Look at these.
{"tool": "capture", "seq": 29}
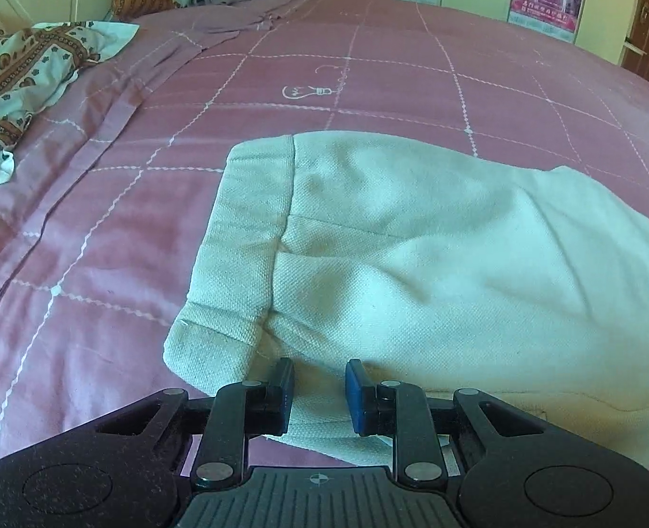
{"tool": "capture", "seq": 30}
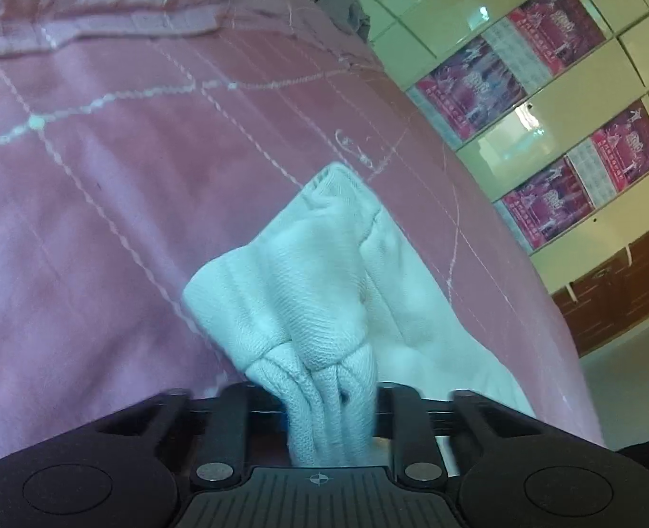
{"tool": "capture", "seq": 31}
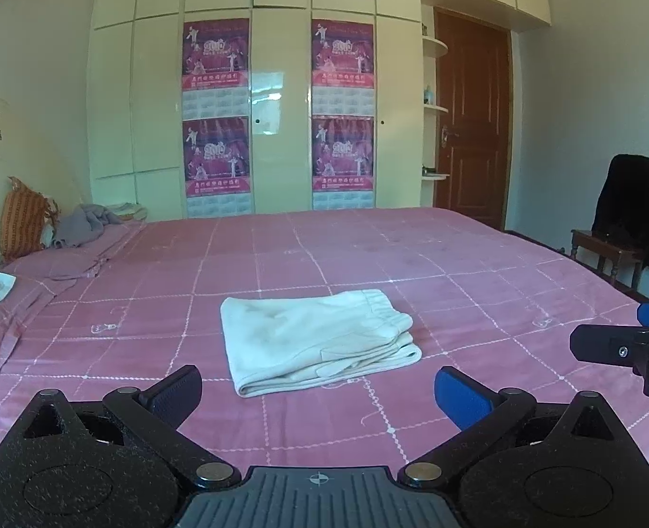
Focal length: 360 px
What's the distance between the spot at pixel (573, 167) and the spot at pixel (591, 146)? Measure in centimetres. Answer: 25.9 centimetres
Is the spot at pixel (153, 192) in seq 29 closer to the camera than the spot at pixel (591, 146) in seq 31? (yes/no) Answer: yes
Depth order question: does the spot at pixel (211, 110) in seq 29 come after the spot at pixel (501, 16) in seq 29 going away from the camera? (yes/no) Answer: no
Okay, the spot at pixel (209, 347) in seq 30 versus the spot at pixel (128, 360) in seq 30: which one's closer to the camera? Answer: the spot at pixel (128, 360) in seq 30
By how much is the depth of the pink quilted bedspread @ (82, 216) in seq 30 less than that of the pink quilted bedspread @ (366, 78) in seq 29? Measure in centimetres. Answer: 29.5 centimetres
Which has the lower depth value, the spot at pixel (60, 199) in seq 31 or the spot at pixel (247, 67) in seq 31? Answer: the spot at pixel (60, 199) in seq 31
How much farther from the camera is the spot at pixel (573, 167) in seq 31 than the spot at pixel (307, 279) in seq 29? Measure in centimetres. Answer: 211.7 centimetres
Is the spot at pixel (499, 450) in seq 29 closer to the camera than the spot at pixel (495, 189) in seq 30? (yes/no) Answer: yes
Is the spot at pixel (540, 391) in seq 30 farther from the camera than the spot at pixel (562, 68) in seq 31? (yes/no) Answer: no
